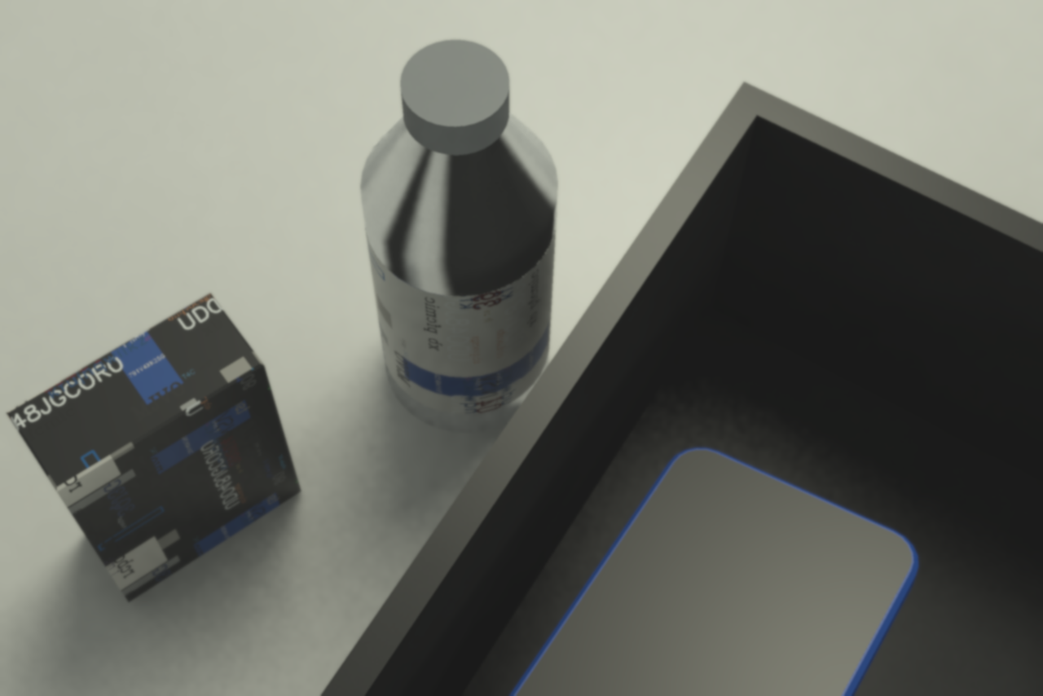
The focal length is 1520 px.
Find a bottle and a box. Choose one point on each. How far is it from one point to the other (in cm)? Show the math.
Bottle: at (461, 241), depth ≈ 43.8 cm
Box: at (163, 445), depth ≈ 44.4 cm
Offset across the image ≈ 10.6 cm
Depth offset = 44.4 − 43.8 = 0.6 cm
Total distance = √(offset across the image² + depth offset²) = √(10.6² + 0.6²) = 10.6 cm
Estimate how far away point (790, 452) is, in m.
0.535
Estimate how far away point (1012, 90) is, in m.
0.617
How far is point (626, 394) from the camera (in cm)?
49.2
